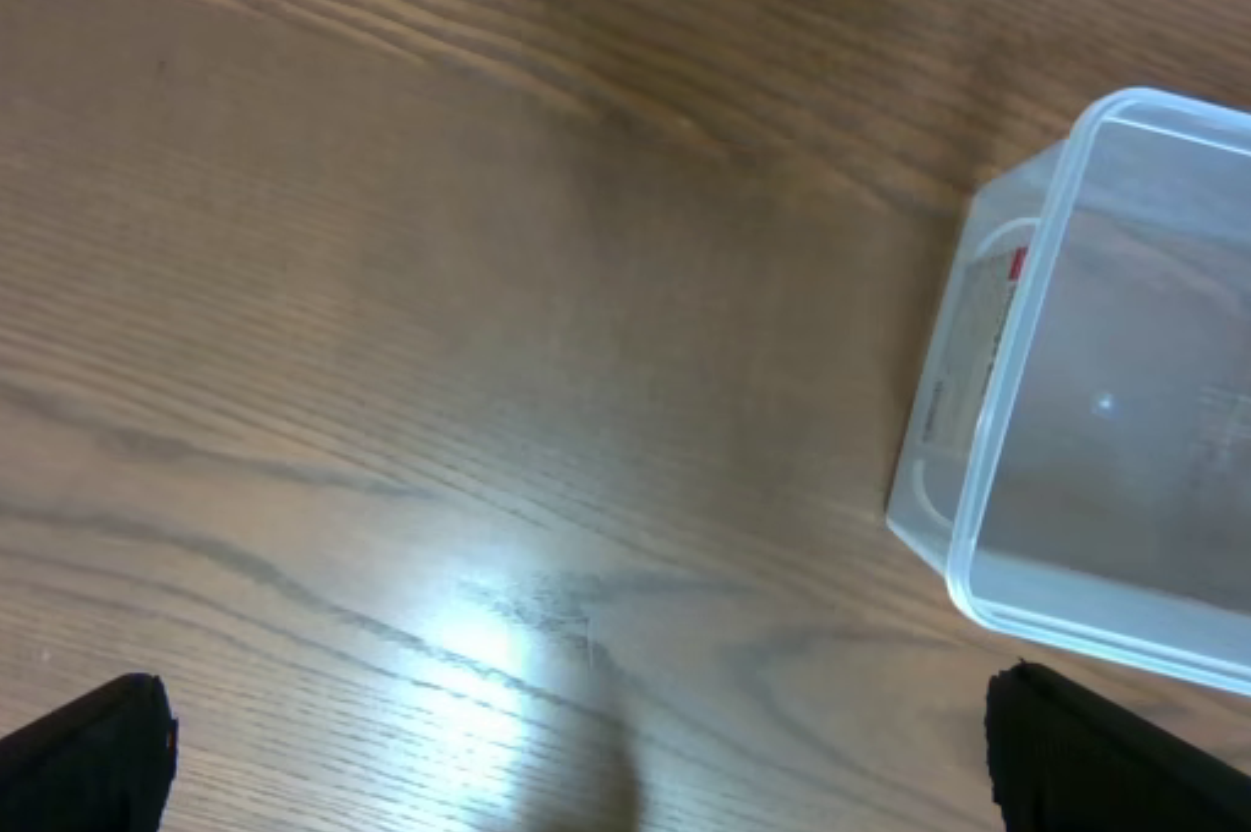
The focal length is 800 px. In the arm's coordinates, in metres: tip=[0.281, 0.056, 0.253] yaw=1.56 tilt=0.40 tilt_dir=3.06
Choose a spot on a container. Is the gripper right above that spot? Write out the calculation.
Container: at (1134, 500)
Spot straight below the gripper: (585, 463)
Error right in the image ≈ 0.254 m
Error up in the image ≈ -0.014 m
Image right, in the arm's axes = (cos(yaw), sin(yaw)) = (cos(1.56), sin(1.56)) = (0.011, 1.000)
Image up, in the arm's axes = (-sin(yaw), cos(yaw)) = (-1.000, 0.011)
Move = error right × image right + error up × image up = 0.254 × (0.011, 1.000) + (-0.014) × (-1.000, 0.011) = (0.017, 0.254) m
Target = tip + move = (0.281, 0.056) + (0.017, 0.254) = (0.298, 0.310) m
Distance to move = √(0.017² + 0.254²) = 0.255 m
Lined up (within 0.02 m)? 0.255 ≥ 0.02, so no
